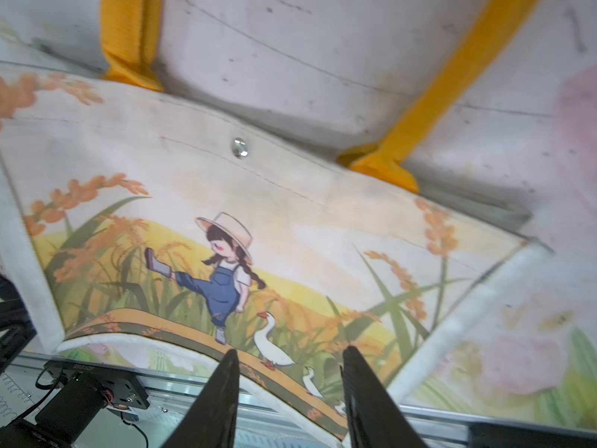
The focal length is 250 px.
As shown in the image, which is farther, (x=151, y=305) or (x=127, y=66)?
(x=151, y=305)

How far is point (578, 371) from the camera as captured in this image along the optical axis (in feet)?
0.59

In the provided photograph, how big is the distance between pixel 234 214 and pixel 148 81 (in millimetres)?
88

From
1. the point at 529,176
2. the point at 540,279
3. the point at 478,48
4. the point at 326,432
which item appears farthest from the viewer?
the point at 326,432

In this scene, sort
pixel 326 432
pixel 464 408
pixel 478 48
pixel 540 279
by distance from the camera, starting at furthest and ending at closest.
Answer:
1. pixel 326 432
2. pixel 464 408
3. pixel 540 279
4. pixel 478 48

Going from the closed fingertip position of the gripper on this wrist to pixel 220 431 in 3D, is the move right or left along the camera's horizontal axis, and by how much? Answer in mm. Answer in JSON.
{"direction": "left", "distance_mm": 19}

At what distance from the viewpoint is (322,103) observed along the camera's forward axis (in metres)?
0.14

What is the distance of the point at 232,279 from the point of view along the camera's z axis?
211mm

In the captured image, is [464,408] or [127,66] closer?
[127,66]

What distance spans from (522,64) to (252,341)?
0.26m

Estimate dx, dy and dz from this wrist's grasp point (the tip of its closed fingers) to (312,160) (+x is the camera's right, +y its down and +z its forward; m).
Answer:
(0.011, -0.082, 0.043)

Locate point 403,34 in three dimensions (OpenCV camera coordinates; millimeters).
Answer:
(48, -82, 117)

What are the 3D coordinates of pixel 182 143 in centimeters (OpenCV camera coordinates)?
(-7.3, -4.7, 15.3)

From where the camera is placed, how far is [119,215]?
19.3cm

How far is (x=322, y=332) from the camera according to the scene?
206 millimetres

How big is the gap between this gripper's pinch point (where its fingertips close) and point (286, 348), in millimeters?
146

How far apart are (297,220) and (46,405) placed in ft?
1.54

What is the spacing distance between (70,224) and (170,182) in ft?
0.28

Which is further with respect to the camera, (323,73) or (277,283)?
(277,283)

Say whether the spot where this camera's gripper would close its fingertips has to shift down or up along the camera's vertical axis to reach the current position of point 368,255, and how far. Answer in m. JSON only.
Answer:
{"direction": "up", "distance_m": 0.031}

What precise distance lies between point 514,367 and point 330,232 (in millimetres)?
171

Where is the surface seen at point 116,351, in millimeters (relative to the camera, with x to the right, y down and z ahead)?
(-250, 163, 338)

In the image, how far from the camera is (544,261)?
0.15m

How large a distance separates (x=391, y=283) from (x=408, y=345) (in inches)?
1.97

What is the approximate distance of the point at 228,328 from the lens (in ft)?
0.79

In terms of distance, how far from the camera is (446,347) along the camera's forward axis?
0.17 metres

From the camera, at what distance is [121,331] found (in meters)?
0.26
